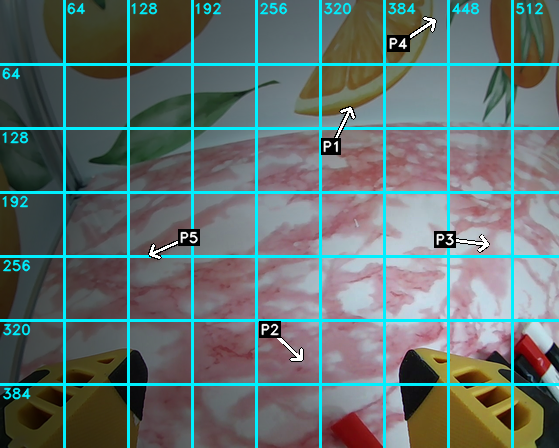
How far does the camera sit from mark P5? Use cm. 25.5 cm
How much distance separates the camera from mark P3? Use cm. 21.5 cm
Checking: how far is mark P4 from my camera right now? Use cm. 30.5 cm
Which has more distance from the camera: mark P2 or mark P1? Mark P1
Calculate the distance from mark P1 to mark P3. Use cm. 28.3 cm
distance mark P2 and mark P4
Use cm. 48.0 cm
